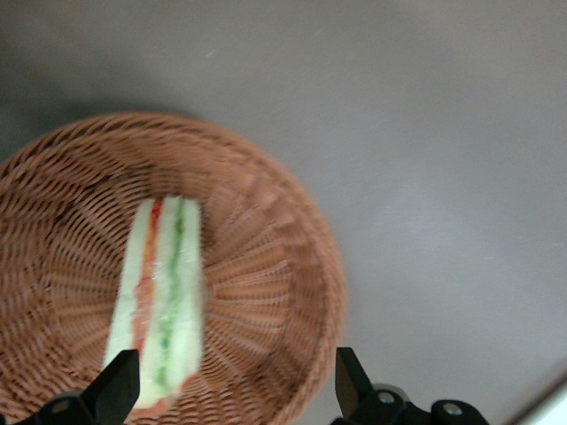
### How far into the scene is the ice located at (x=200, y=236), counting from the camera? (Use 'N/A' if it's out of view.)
N/A

### Can the camera see the basket right now?
yes

